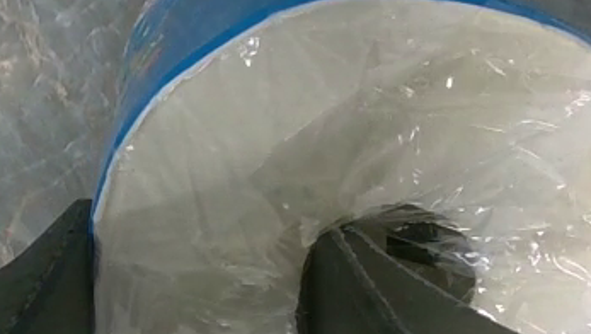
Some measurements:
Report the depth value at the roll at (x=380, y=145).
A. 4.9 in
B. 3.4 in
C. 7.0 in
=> A
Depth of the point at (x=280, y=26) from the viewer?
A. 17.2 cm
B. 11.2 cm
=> B
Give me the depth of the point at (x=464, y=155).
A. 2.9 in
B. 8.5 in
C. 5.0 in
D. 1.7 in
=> C
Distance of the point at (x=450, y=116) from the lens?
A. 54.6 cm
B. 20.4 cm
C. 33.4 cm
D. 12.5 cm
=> D
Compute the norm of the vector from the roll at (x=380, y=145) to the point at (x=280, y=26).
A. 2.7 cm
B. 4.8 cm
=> A
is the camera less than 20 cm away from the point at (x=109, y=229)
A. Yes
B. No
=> A
